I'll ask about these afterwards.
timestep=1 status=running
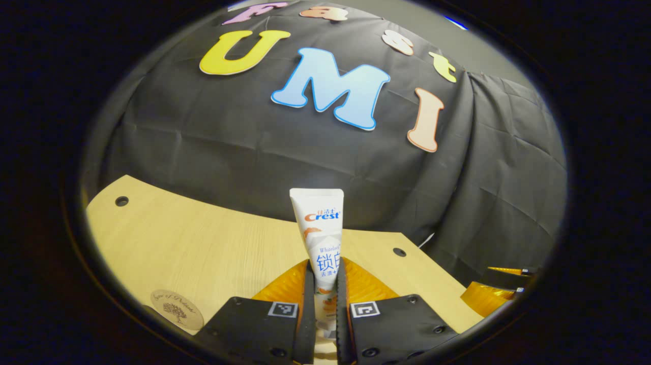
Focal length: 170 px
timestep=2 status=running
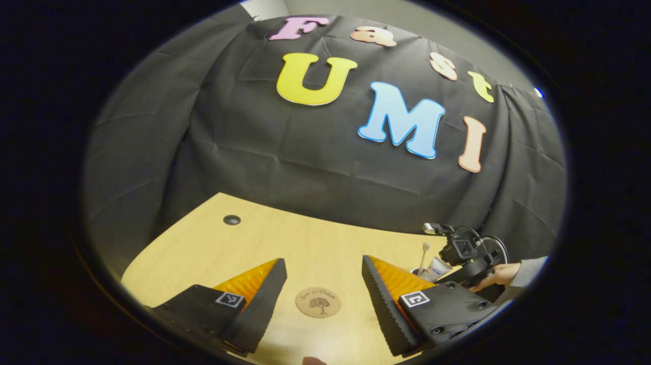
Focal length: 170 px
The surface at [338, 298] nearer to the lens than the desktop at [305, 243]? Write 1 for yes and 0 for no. 1
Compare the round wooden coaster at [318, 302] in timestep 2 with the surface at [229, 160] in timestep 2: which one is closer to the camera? round wooden coaster at [318, 302] in timestep 2
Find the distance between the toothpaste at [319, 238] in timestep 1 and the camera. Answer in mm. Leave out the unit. 98
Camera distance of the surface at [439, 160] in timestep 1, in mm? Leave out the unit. 672
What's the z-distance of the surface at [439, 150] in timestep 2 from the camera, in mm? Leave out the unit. 668
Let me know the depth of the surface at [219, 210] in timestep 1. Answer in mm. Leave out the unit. 419
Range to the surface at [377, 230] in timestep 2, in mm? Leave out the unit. 685
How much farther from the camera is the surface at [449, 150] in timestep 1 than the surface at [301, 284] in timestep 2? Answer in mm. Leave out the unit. 325
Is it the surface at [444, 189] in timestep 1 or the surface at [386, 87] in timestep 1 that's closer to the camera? surface at [386, 87] in timestep 1
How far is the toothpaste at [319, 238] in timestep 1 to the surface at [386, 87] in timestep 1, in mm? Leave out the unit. 724
